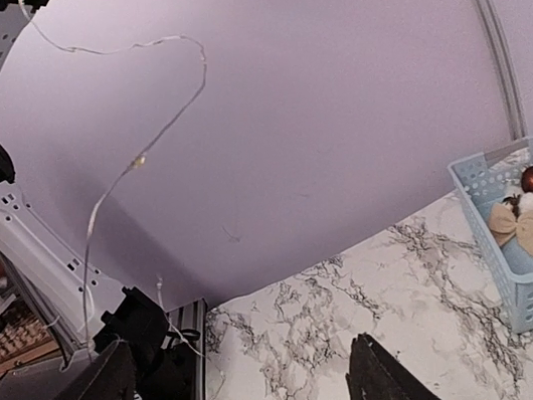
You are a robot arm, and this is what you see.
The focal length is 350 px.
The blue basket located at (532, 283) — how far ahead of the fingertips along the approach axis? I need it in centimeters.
8.8

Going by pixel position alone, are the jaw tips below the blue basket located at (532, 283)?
yes

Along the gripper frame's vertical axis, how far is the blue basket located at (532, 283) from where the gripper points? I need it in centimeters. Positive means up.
-7.9

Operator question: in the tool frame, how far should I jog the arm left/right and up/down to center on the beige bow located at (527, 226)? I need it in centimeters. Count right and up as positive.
[37.2, -11.0]

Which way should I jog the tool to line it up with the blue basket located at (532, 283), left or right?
right

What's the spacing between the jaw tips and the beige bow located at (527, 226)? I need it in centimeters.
44.4

